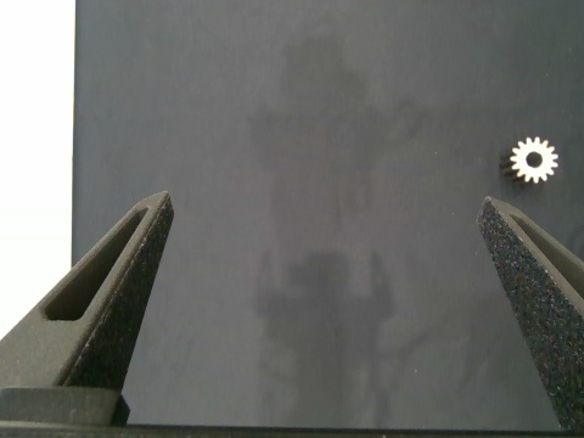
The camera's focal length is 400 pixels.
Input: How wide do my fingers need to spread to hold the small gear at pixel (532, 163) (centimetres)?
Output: About 3.9 cm
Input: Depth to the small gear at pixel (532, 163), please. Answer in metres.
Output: About 0.372 m
